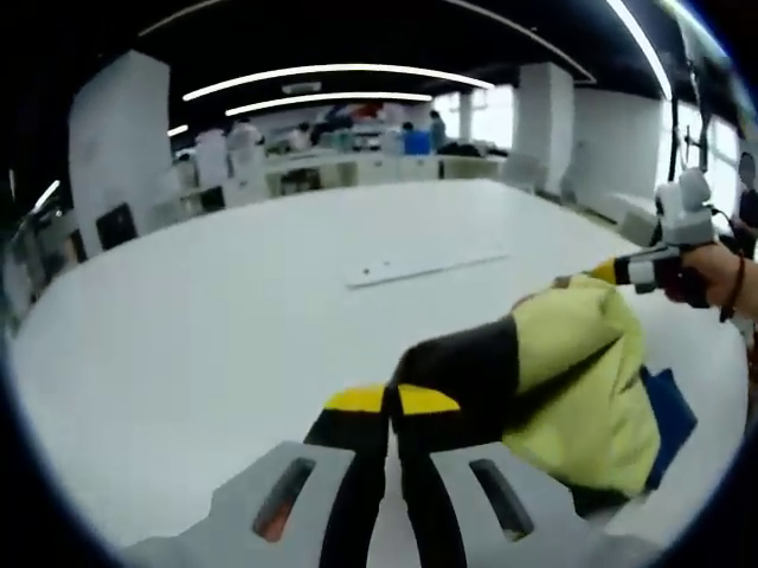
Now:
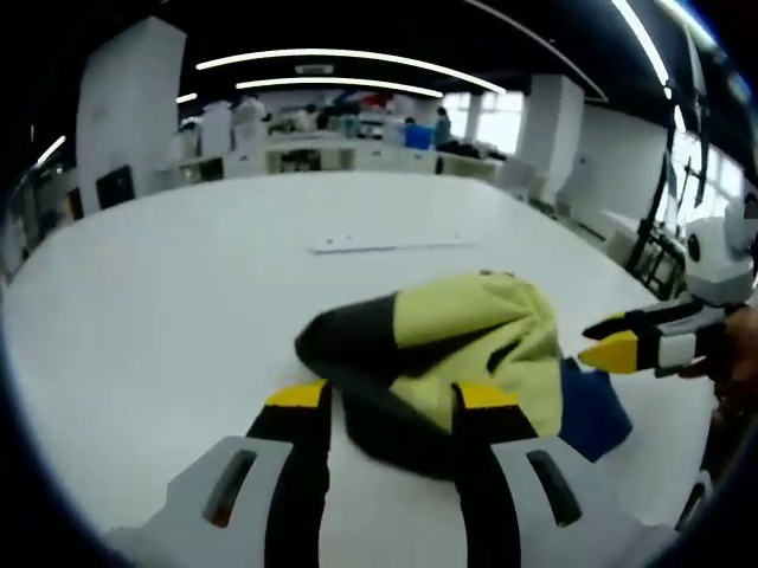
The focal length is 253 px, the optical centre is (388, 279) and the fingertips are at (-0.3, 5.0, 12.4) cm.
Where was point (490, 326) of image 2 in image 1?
[596, 351]
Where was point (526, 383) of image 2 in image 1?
[632, 413]
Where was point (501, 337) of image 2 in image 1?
[612, 364]
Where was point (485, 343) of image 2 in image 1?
[599, 375]
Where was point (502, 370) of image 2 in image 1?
[616, 404]
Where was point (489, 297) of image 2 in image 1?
[593, 316]
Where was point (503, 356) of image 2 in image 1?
[615, 387]
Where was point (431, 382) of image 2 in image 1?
[547, 434]
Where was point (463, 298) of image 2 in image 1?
[573, 321]
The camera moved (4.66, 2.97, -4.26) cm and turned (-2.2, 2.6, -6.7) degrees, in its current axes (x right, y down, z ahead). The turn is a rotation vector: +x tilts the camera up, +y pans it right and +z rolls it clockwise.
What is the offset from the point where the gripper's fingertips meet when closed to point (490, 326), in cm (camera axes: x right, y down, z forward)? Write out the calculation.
In image 1: (596, 351)
Lens distortion: too large to triangulate
Estimated depth ~ 16.3 cm
Right of the camera ~ 7.1 cm
Down from the camera ~ 3.2 cm
From the fingertips = (right, down, depth) - fingertips = (7.1, 3.2, 16.3) - (-0.3, 5.0, 12.4) = (7.4, -1.8, 3.9) cm
Would closing now pinch that exact spot? no
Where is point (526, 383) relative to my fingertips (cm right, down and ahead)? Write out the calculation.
In image 1: (632, 413)
Lens distortion: too large to triangulate
Estimated depth ~ 13.5 cm
Right of the camera ~ 8.9 cm
Down from the camera ~ 6.8 cm
From the fingertips = (right, down, depth) - fingertips = (8.9, 6.8, 13.5) - (-0.3, 5.0, 12.4) = (9.2, 1.8, 1.1) cm
Would closing now pinch that exact spot? no
